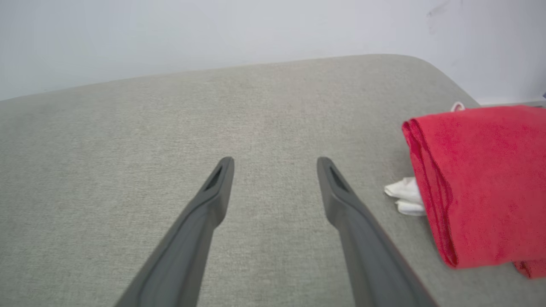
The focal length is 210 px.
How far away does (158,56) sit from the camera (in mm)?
543

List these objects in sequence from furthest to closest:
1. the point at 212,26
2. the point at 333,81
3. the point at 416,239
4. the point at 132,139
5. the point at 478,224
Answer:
the point at 212,26
the point at 333,81
the point at 132,139
the point at 416,239
the point at 478,224

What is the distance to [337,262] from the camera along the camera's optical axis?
6.32 inches

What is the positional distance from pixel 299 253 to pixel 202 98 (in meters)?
0.257

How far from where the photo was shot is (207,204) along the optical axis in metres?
0.078

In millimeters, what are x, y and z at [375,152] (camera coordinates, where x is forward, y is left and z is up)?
(223, -111, -1)

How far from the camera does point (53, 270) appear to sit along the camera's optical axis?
17.1 cm

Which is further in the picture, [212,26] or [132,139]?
[212,26]

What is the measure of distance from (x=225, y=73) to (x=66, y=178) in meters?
0.279

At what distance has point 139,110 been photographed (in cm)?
31.2

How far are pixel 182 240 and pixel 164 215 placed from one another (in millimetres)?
150

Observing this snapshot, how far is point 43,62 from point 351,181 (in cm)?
84.5

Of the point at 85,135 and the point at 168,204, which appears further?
the point at 85,135

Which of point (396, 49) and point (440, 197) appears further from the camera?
point (396, 49)

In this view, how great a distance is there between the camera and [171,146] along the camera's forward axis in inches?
9.81

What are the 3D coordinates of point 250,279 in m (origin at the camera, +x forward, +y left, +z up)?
(0.158, 0.017, -0.098)

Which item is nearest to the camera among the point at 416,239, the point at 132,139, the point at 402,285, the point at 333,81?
the point at 402,285

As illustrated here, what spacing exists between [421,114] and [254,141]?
215 millimetres

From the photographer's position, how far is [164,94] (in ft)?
1.119

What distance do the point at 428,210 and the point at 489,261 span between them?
47 millimetres

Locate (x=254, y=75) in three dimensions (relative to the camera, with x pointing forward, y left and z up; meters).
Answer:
(0.363, 0.031, 0.133)

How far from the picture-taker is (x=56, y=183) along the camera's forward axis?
22.8 cm

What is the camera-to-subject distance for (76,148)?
26.6 centimetres
